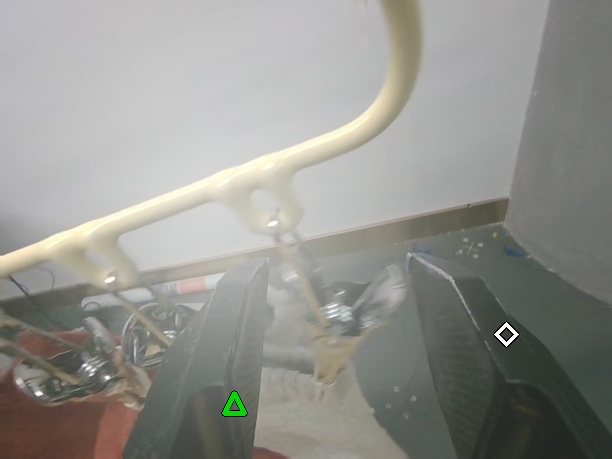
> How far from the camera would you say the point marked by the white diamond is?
6.7 centimetres.
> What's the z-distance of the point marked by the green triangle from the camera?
6.3 centimetres.
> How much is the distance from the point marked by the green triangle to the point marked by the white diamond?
5.0 centimetres.
